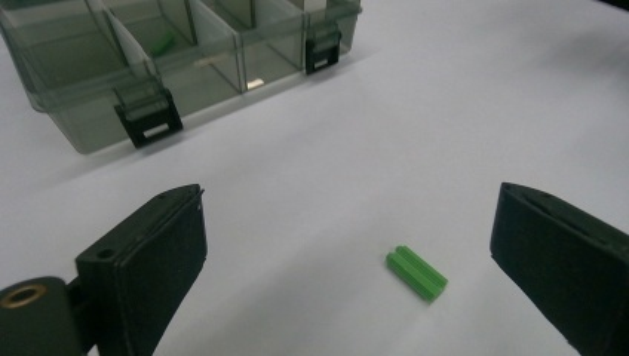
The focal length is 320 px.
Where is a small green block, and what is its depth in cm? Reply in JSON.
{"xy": [417, 272], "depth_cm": 14.2}
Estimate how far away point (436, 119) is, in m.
0.21
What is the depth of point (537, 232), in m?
0.08
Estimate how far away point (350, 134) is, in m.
0.20
